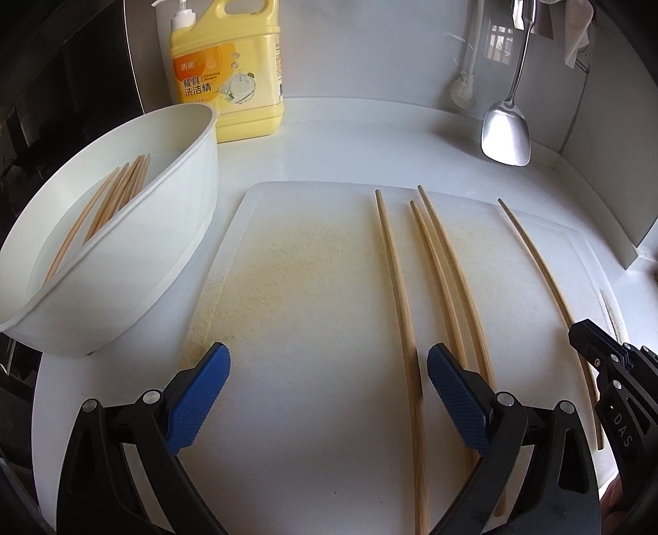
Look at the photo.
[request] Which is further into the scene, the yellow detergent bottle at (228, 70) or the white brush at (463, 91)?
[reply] The white brush, it's more distant.
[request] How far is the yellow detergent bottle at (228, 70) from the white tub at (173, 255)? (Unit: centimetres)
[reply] Roughly 23.8cm.
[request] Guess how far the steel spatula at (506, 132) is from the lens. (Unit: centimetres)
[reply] Roughly 24.8cm from the viewpoint.
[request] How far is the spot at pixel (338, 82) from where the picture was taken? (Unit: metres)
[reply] Its depth is about 0.293m.
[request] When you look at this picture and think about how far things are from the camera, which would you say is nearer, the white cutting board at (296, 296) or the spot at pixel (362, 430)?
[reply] The spot at pixel (362, 430) is nearer.
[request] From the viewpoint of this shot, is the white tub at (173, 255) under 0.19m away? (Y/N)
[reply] Y
